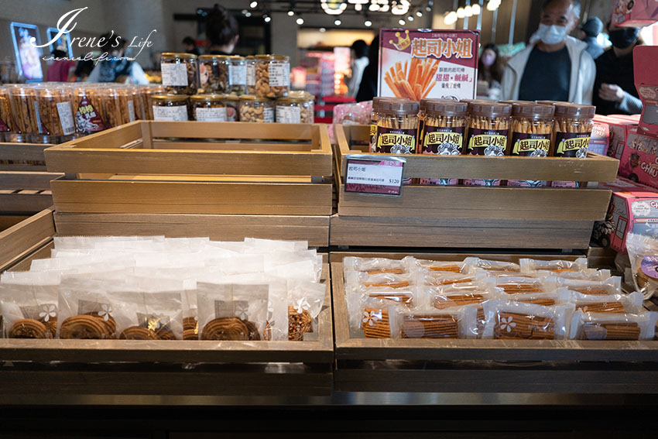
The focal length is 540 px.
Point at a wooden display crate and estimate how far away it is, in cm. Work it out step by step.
Pixel: (198, 180)
Edges: (54, 182), (330, 182)
Apparent size = 330 - 54 = 276 px
Physical size ≈ 45.7 cm
Depth = focal length · physical size / apparent size = 540 · 45.7 / 276 = 89.4 cm
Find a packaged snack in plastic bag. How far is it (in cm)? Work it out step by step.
Pixel: (526, 320)
Edges: (487, 320), (568, 321)
Apparent size = √((568 - 487)² + (321 - 320)²) = 81 px
Physical size ≈ 11.2 cm
Depth = focal length · physical size / apparent size = 540 · 11.2 / 81 = 74.7 cm
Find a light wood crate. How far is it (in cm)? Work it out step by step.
Pixel: (471, 202)
Edges: (339, 202), (608, 200)
Apparent size = √((608 - 339)² + (202 - 200)²) = 269 px
Physical size ≈ 44.2 cm
Depth = focal length · physical size / apparent size = 540 · 44.2 / 269 = 88.7 cm
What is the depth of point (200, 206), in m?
0.900
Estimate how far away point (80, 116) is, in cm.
111.0
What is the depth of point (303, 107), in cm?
116.3
